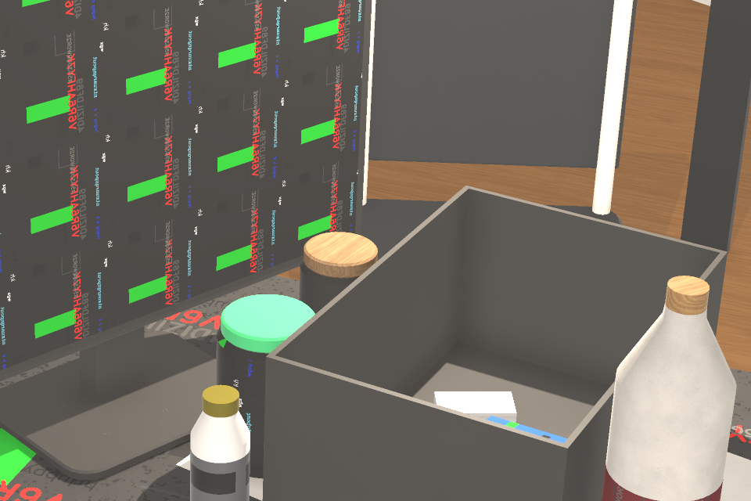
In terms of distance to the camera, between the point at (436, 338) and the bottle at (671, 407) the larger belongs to the point at (436, 338).
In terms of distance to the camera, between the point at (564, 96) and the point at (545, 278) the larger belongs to the point at (564, 96).
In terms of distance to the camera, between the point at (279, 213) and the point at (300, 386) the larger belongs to the point at (279, 213).
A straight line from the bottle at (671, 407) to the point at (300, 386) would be 32 cm long.
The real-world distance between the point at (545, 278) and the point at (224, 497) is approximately 42 cm.
